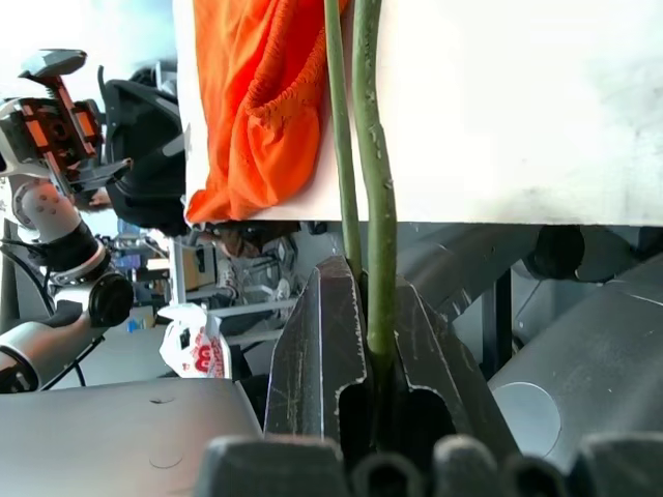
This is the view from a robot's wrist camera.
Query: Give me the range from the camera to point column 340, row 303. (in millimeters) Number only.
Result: 68
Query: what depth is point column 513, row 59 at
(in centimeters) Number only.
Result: 13
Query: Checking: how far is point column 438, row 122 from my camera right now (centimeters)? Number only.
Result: 16
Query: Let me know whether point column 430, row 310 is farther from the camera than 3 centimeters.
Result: Yes
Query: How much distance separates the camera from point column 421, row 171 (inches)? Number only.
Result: 7
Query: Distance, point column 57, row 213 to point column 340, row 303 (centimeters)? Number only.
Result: 43
